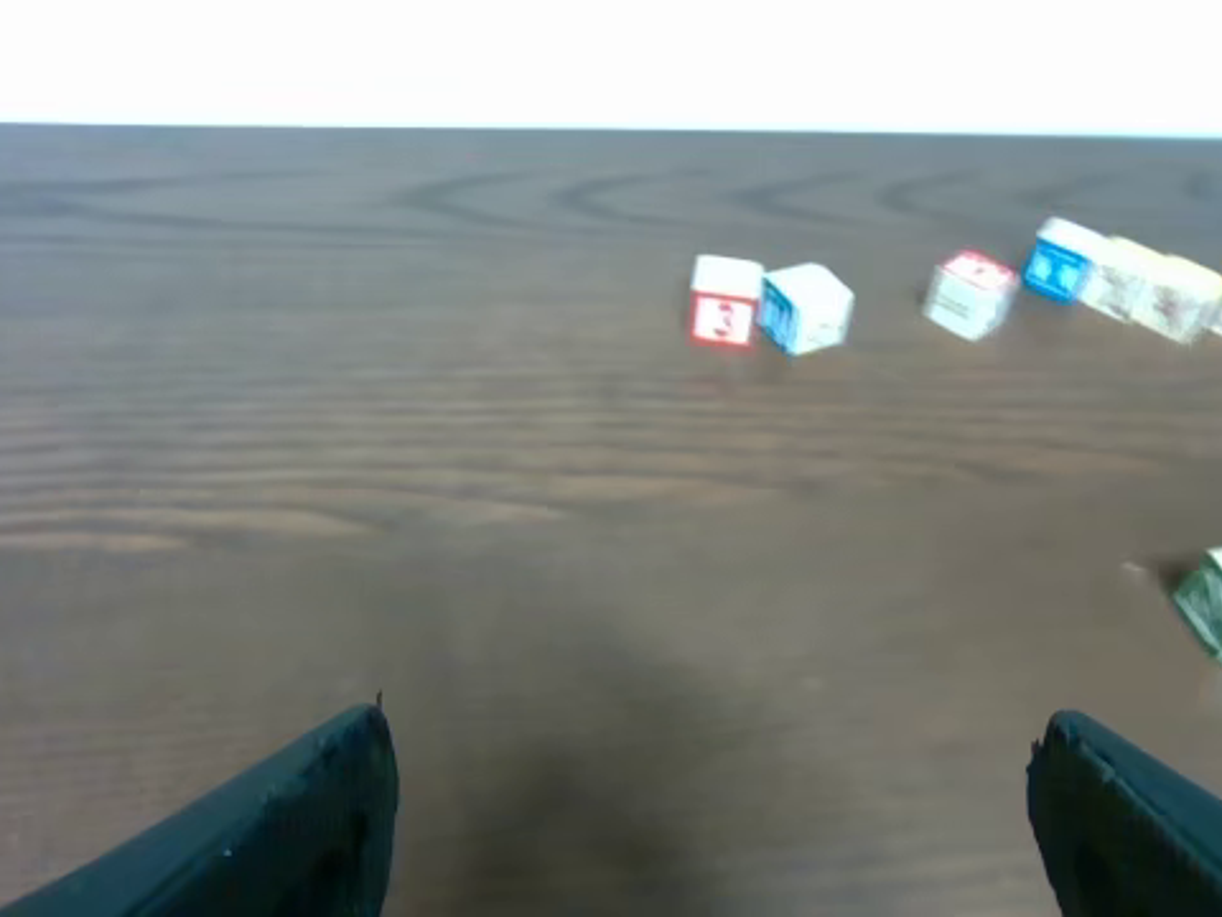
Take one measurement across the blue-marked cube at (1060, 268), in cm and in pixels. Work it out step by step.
Physical size ≈ 4.0 cm
Edges: (1049, 295), (1078, 225)
Size in pixels = sqrt((1078 - 1049)^2 + (295 - 225)^2) = 76 px
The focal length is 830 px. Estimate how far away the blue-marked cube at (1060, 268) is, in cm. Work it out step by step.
Depth = focal length * physical size / size in pixels = 830 * 4.0 / 76 = 43.7 cm
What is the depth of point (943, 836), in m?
0.242
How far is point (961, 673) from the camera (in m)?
0.283
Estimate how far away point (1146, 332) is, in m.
0.446
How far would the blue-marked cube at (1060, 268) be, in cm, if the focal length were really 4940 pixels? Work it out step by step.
Depth = focal length * physical size / size in pixels = 4940 * 4.0 / 76 = 260.0 cm
